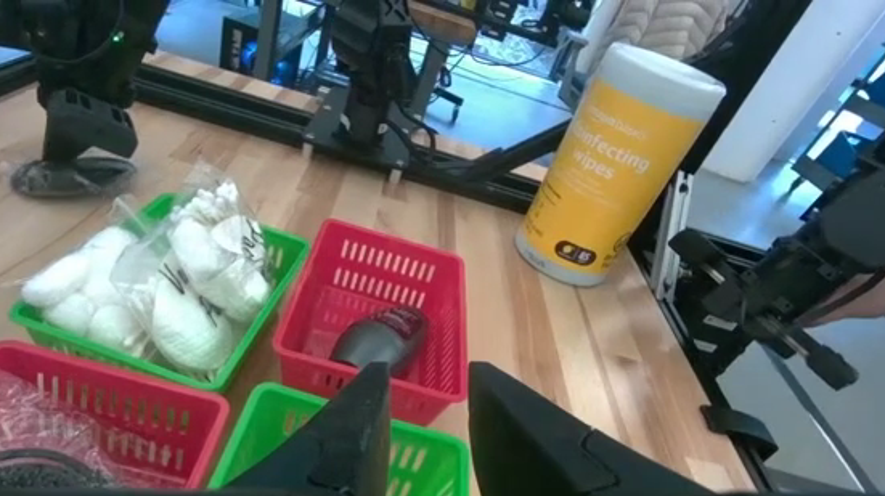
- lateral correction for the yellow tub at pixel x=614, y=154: right
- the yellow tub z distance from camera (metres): 0.458
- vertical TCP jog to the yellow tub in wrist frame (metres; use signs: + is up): 0.015
